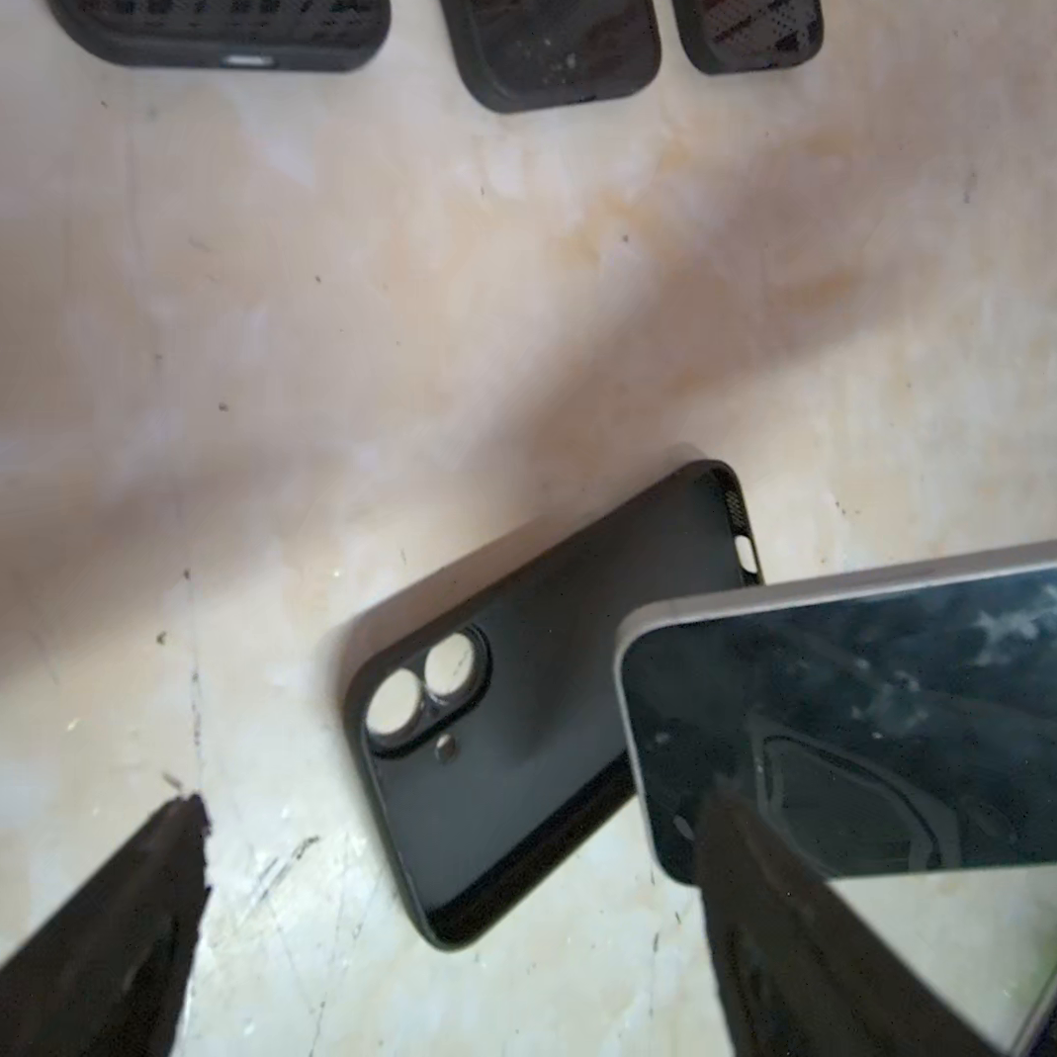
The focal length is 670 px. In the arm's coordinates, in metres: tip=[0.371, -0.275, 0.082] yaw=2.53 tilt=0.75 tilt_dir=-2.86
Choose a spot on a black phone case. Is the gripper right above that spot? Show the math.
Black phone case: at (488, 807)
Going straight down, the gripper lands at: (293, 717)
Gap right in the picture ≈ 0.053 m
Gap up in the picture ≈ -0.029 m
Picture right, in the arm's axes = (cos(yaw), sin(yaw)) = (cos(2.53), sin(2.53)) = (-0.819, 0.574)
Picture up, in the arm's axes = (-sin(yaw), cos(yaw)) = (-0.574, -0.819)
Move = gap right × picture right + gap up × picture up = 0.053 × (-0.819, 0.574) + (-0.029) × (-0.574, -0.819) = (-0.027, 0.054) m
New position = tip + move = (0.371, -0.275) + (-0.027, 0.054) = (0.344, -0.221) m
Distance to move = √((-0.027)² + 0.054²) = 0.060 m
Lined up (within 0.02 m)? 0.060 ≥ 0.02, so no
